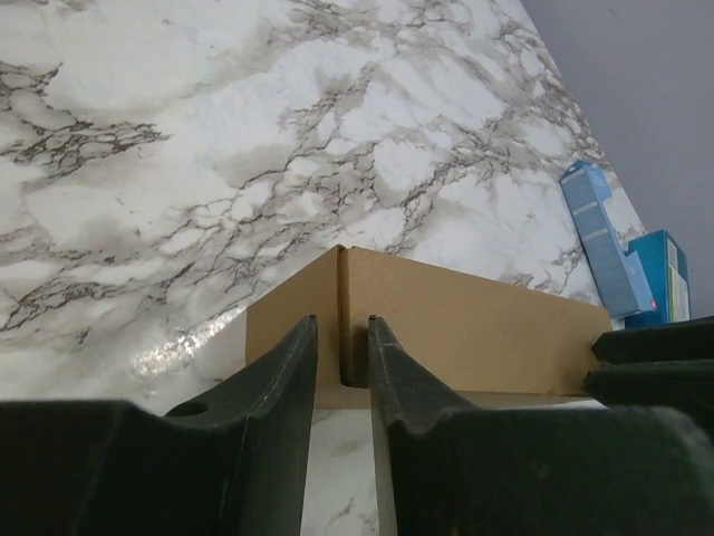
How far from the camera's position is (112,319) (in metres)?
0.192

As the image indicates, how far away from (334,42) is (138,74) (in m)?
0.161

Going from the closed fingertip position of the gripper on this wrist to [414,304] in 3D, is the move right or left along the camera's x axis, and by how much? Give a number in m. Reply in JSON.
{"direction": "right", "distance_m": 0.027}

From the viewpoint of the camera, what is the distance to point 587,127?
0.576m

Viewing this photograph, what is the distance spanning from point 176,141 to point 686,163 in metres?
0.606

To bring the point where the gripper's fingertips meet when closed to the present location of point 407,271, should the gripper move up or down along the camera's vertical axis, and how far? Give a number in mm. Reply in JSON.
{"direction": "up", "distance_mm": 19}

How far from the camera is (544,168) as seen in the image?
0.470m

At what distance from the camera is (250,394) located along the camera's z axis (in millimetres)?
83

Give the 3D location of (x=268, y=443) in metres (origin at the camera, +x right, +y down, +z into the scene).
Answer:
(-0.017, 0.031, 0.080)

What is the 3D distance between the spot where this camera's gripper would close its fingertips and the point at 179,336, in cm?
9.8

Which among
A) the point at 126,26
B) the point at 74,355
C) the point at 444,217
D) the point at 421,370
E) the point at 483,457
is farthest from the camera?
the point at 444,217

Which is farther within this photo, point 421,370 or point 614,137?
point 614,137

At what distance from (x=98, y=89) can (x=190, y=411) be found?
0.717 feet

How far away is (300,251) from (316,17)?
0.673 feet

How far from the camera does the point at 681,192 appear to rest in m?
0.561

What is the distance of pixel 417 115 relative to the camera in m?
0.371

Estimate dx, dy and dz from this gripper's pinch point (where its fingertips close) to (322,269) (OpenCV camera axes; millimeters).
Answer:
(-7, -20, 14)

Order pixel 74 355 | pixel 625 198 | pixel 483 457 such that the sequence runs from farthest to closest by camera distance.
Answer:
pixel 625 198, pixel 74 355, pixel 483 457

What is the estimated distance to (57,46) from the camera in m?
0.219

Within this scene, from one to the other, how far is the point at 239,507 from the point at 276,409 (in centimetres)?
2.2

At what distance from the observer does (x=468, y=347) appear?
0.573ft

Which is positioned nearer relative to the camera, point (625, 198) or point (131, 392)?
point (131, 392)

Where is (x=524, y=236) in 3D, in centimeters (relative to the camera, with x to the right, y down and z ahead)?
(15.2, -3.4, 40.1)

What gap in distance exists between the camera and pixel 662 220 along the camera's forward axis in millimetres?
584

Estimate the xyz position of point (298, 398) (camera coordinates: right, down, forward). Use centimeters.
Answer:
(-1.6, 3.2, 11.3)

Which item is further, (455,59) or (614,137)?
(614,137)

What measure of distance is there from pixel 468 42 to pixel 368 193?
27.4 centimetres
